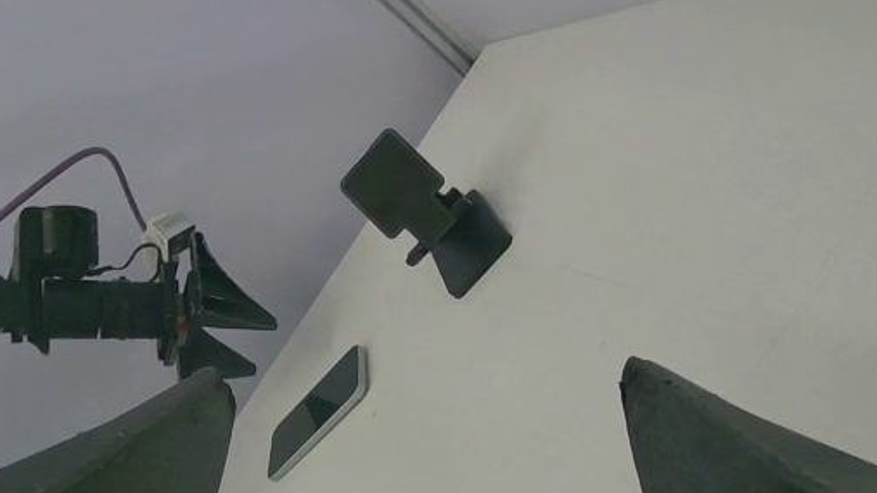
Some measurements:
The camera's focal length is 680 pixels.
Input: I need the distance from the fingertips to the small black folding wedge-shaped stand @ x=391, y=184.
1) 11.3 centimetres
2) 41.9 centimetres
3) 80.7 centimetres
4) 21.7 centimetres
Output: 2)
